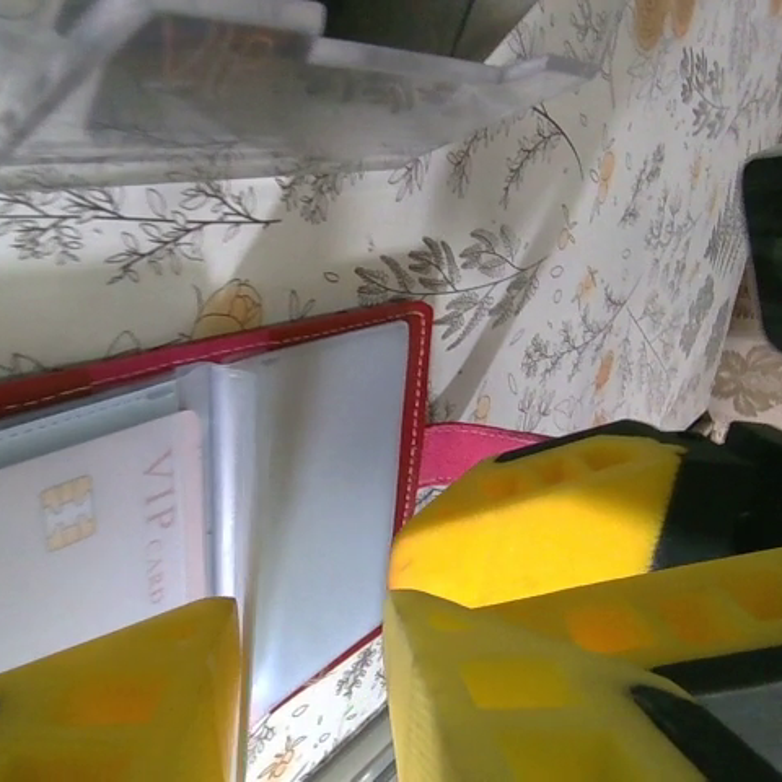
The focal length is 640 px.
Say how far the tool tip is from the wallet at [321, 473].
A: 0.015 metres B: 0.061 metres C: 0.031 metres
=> B: 0.061 metres
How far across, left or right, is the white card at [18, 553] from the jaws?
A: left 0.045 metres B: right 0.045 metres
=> A: left 0.045 metres
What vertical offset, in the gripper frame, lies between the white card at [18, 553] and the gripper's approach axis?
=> up 0.007 metres
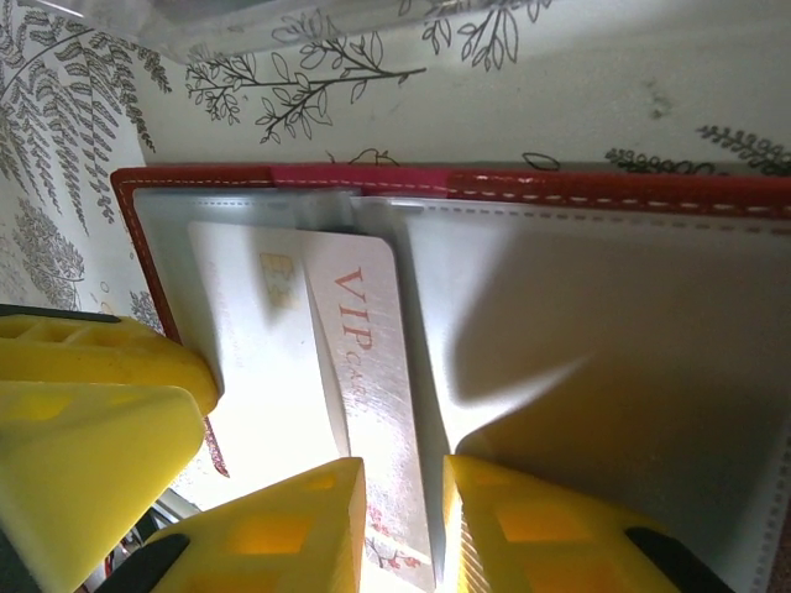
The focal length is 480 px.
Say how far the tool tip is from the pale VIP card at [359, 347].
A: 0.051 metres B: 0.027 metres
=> B: 0.027 metres
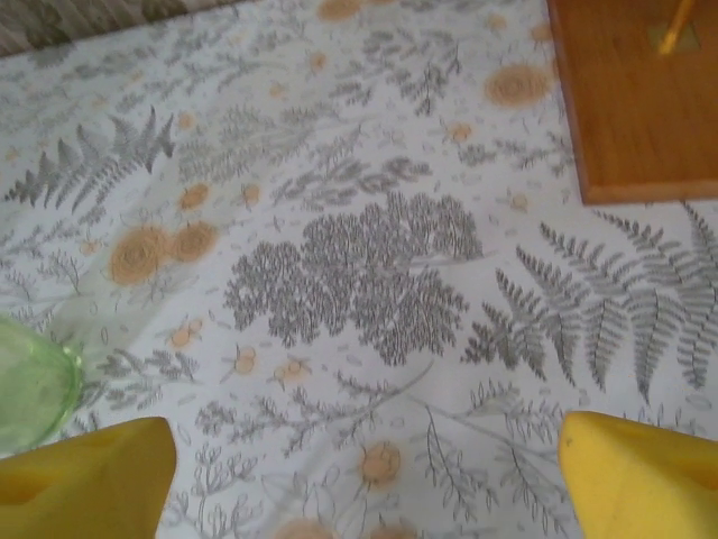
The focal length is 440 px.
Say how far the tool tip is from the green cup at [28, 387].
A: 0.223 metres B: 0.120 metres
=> A: 0.223 metres
